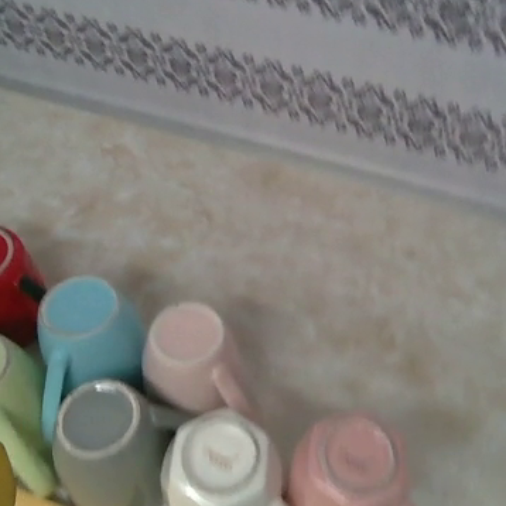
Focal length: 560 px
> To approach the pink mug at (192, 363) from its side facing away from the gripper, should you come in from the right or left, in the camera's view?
left
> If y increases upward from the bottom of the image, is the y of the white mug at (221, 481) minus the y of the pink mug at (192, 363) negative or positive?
negative
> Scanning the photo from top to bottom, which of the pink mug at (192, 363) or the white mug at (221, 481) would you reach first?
the pink mug
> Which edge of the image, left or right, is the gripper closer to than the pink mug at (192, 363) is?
right
